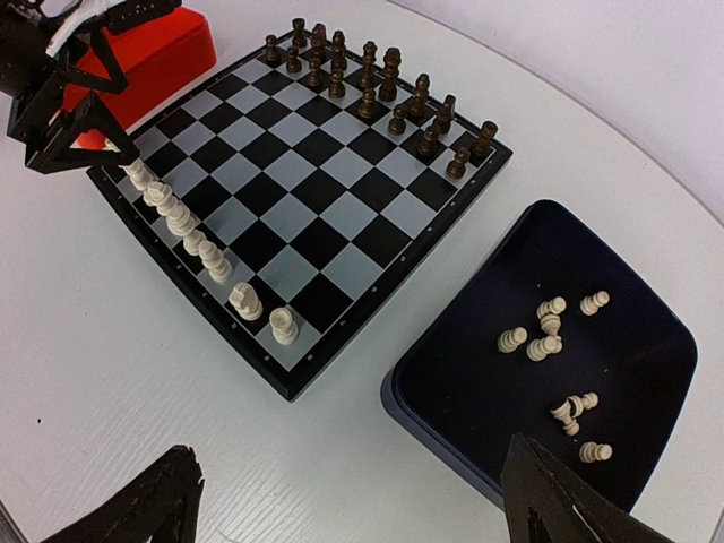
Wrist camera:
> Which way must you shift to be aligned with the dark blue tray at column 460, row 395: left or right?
right
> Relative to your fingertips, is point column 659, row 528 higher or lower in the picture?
lower
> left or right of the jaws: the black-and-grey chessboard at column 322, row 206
left
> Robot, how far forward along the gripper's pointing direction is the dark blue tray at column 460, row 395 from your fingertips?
12.8 centimetres
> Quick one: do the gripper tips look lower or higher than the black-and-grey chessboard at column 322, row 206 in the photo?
lower
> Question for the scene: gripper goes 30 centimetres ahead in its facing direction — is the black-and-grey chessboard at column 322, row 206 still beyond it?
no
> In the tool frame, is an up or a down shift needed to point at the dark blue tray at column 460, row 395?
down
